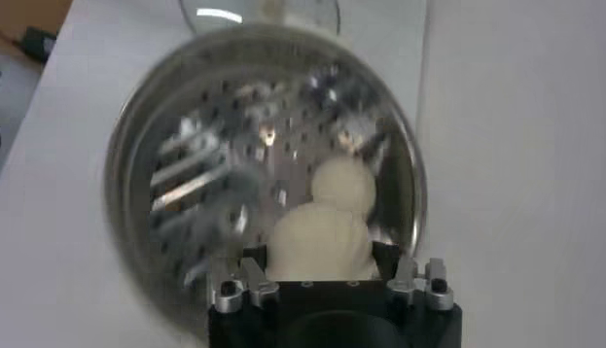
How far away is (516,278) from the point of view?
0.594 metres

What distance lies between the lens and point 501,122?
2.117ft

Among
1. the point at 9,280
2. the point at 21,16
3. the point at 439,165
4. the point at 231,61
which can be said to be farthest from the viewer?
the point at 21,16

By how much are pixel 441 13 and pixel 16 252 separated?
0.807 metres

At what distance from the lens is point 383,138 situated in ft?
1.169

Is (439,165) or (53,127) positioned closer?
(53,127)

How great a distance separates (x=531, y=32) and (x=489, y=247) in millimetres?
513

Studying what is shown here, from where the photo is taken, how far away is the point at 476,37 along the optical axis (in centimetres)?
66.2

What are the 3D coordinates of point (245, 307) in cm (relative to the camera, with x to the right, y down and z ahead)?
(-2.7, 6.2, 14.8)

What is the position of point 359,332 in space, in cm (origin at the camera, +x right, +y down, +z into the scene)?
(2.3, 6.4, 12.7)

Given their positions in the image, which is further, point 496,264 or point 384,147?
point 496,264

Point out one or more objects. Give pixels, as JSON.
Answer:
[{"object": "perforated tray", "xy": [213, 189]}]

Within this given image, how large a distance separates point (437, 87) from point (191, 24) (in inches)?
17.88

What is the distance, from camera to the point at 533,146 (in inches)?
26.09

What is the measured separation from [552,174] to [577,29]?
41.1 centimetres

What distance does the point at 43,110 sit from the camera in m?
0.416

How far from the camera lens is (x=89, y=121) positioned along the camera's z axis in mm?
432

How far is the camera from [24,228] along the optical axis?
1.270 feet
